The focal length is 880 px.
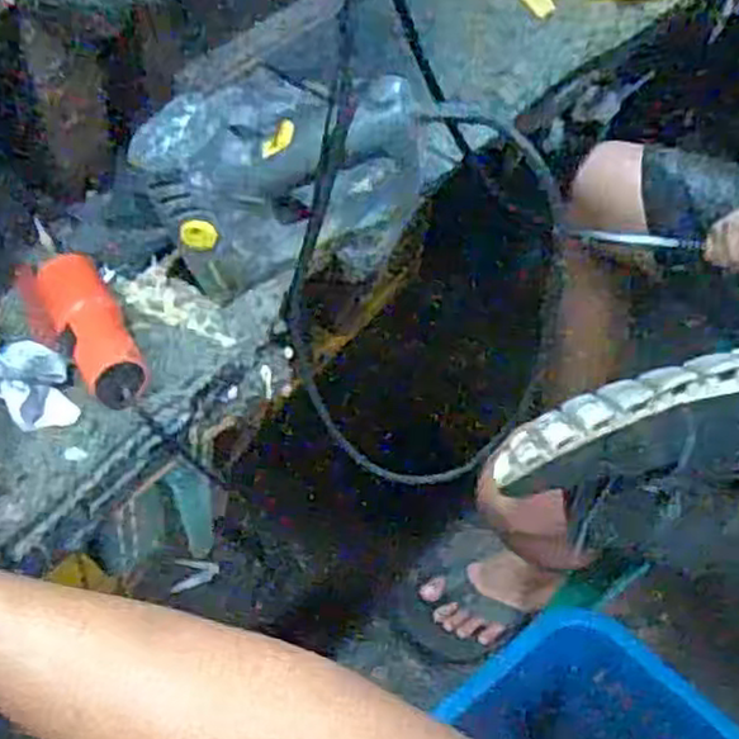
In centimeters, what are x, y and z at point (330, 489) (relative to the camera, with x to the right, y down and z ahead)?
(-5.2, 15.6, 108.8)

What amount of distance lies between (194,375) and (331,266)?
16.0 centimetres

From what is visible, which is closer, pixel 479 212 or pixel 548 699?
pixel 548 699

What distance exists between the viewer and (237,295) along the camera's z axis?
2.176 ft

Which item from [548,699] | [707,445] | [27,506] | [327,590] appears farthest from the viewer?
[327,590]

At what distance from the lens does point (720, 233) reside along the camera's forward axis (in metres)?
0.78

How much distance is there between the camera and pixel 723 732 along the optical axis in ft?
2.58

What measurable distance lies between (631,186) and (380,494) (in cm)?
44.6

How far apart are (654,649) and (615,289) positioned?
0.40m

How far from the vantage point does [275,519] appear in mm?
1060

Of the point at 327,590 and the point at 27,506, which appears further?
the point at 327,590

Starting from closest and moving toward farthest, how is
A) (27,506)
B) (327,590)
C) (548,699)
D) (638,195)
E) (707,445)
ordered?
(27,506) < (707,445) < (548,699) < (638,195) < (327,590)

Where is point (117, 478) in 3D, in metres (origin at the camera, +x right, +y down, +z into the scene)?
(-0.166, 0.073, 0.554)

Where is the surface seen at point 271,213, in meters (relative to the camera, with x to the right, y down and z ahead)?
(-0.075, -0.111, 0.662)

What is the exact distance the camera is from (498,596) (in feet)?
3.58

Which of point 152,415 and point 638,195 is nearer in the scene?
point 152,415

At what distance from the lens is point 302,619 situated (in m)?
1.07

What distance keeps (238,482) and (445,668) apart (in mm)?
354

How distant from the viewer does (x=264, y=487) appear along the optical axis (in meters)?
1.06

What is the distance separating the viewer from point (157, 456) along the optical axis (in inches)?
22.56

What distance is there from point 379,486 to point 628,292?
1.188ft

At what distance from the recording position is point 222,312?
655mm

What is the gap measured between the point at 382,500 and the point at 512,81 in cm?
50.2
